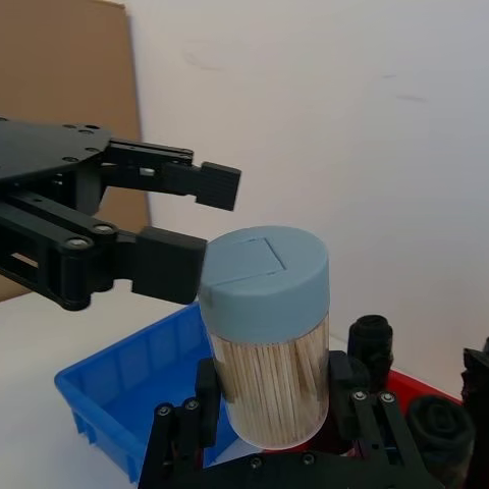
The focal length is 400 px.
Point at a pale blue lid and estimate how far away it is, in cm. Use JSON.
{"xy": [264, 282], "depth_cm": 12.3}
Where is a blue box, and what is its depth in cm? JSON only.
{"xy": [113, 389], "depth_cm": 48.2}
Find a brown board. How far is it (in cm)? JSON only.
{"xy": [32, 60], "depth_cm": 65.4}
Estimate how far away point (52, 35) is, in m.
0.66
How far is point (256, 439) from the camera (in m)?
0.15
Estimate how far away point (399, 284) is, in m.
0.52
